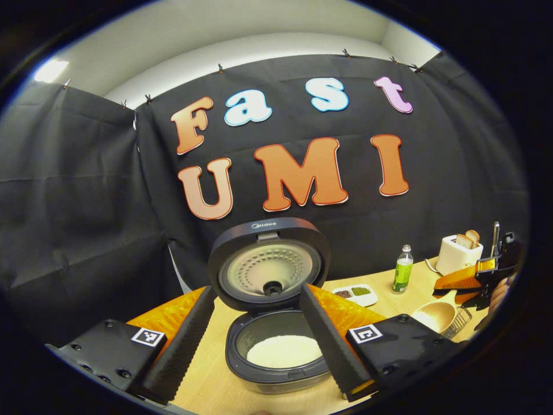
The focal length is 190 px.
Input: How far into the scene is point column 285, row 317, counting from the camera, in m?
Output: Approx. 0.37 meters.
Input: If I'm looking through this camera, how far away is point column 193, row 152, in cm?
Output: Approx. 87 centimeters.
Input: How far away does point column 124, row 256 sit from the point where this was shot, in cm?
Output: Approx. 62 centimeters.
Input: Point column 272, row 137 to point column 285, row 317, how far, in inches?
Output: Approx. 30 inches.
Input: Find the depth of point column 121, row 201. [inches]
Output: Approx. 27 inches.
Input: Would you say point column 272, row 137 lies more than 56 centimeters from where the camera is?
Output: Yes.
